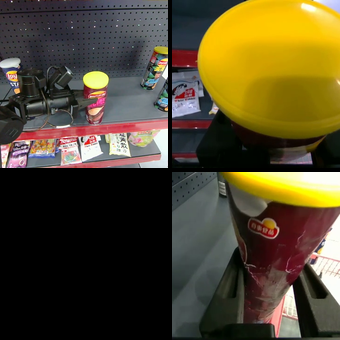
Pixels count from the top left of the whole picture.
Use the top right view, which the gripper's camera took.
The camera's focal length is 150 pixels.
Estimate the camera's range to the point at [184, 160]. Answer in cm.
97.7 centimetres

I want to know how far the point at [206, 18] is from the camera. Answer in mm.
449 millimetres

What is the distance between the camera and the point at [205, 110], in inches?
27.9 inches

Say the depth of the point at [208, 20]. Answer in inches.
17.4 inches

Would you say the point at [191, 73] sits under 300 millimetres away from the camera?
no

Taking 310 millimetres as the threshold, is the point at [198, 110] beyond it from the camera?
yes

